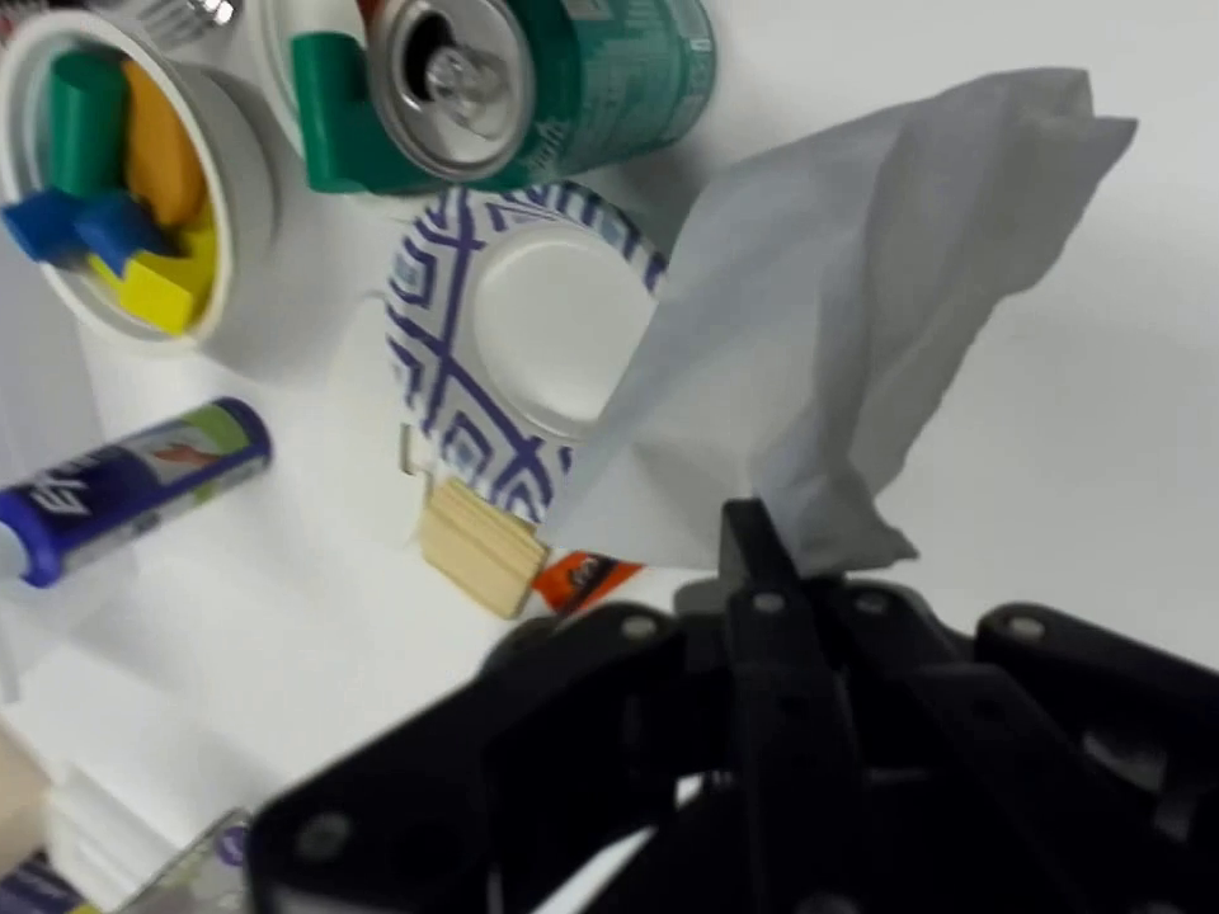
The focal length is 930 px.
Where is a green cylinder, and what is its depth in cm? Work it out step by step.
Location: (88, 86)
Opposite edges: (88, 51), (88, 198)
Apparent span = 198 - 51 = 147 px
Actual span ≈ 6.5 cm
Distance from the camera = focal length · actual span / apparent span = 930 · 6.5 / 147 = 41.1 cm
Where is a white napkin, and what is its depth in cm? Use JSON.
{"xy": [861, 239], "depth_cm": 14.2}
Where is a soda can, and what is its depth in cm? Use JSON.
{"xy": [528, 90], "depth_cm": 24.4}
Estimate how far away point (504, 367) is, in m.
0.424
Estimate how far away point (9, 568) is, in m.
0.424
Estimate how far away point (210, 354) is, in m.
0.521
